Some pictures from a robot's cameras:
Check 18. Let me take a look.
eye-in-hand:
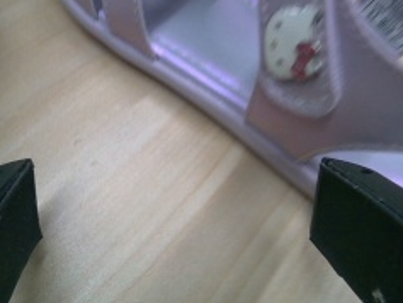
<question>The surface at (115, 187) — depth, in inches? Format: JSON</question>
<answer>{"answer_in": 4.5}</answer>
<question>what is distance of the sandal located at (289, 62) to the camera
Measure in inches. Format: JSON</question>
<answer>{"answer_in": 3.5}</answer>
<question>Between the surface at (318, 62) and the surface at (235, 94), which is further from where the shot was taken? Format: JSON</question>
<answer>{"answer": "surface at (235, 94)"}</answer>
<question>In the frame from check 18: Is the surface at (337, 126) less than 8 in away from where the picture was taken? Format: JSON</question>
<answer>{"answer": true}</answer>
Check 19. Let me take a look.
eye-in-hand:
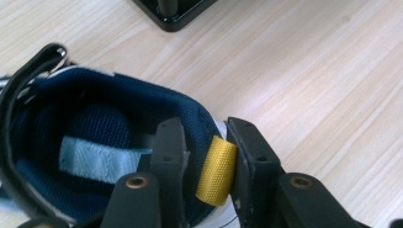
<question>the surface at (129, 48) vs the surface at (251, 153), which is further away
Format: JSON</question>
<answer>{"answer": "surface at (129, 48)"}</answer>
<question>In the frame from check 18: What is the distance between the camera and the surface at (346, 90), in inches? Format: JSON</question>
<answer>{"answer_in": 3.5}</answer>
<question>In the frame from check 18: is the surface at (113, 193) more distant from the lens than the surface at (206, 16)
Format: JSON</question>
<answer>{"answer": false}</answer>
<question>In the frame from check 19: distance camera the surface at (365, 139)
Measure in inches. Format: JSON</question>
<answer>{"answer_in": 8.1}</answer>
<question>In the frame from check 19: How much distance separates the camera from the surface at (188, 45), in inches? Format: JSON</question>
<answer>{"answer_in": 8.7}</answer>
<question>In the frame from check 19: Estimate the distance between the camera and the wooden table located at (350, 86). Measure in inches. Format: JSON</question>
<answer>{"answer_in": 8.5}</answer>
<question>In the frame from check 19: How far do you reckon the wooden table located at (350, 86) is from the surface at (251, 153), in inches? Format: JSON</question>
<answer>{"answer_in": 6.6}</answer>
